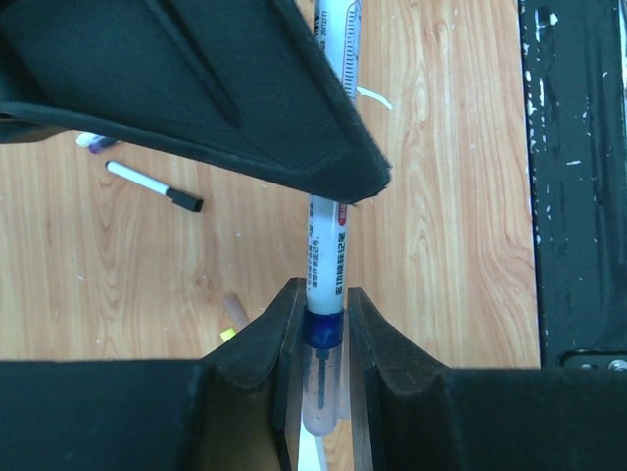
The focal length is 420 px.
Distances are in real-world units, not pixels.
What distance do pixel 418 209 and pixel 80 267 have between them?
1.070 feet

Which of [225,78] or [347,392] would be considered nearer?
[225,78]

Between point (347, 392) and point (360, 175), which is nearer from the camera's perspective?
point (360, 175)

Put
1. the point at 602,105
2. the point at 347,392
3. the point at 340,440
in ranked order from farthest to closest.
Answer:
the point at 340,440 > the point at 602,105 > the point at 347,392

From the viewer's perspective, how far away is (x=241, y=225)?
37.0cm

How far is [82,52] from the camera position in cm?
9.2

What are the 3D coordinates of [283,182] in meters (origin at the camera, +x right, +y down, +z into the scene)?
(-0.007, -0.013, 0.100)

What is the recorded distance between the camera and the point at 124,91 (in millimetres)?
94

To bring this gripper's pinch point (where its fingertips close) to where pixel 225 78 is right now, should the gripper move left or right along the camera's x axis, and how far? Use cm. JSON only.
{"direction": "left", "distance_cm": 2.4}

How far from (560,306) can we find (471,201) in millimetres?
100

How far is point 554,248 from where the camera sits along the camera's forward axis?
302 millimetres

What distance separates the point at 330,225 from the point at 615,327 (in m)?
0.283

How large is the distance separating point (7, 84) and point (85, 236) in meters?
0.365

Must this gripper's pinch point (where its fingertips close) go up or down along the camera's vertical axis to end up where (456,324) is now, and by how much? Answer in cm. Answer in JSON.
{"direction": "down", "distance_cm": 4.9}

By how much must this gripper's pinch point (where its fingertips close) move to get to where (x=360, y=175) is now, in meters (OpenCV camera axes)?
(0.006, -0.034, -0.051)

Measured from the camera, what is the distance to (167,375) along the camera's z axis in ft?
0.113

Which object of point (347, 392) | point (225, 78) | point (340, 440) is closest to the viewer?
point (225, 78)

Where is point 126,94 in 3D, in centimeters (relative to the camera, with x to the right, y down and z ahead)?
(-4.1, -3.1, 9.4)

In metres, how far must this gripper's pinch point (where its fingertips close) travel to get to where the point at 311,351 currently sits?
0.030

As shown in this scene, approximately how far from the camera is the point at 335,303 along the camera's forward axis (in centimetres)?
12.0

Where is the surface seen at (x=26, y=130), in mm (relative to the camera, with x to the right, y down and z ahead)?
(-87, -32, 130)

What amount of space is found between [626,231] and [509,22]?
0.173 meters

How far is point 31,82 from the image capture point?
93mm

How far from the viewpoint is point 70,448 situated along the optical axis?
0.031m

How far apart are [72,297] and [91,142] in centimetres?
15.3

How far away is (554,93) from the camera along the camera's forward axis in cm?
29.9

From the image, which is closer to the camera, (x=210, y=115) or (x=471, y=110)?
(x=210, y=115)
